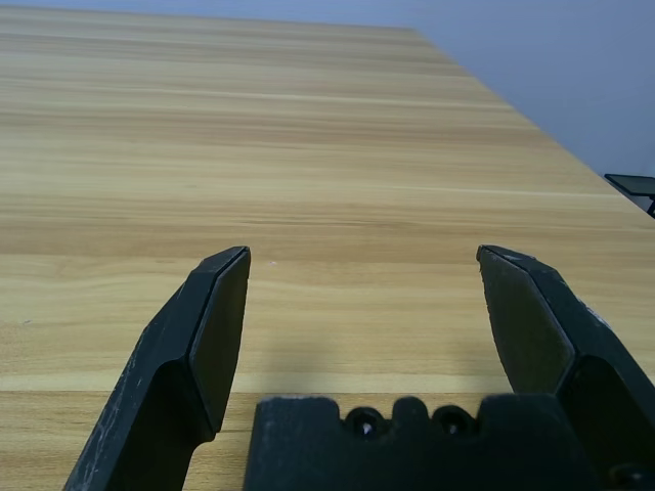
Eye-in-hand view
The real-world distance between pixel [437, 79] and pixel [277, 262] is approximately 45cm.
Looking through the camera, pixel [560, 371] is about 8cm away.
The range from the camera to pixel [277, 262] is 24cm.
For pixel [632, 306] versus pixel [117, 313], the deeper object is pixel [632, 306].
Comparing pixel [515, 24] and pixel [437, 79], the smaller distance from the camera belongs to pixel [437, 79].
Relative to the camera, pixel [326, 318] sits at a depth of 20cm.
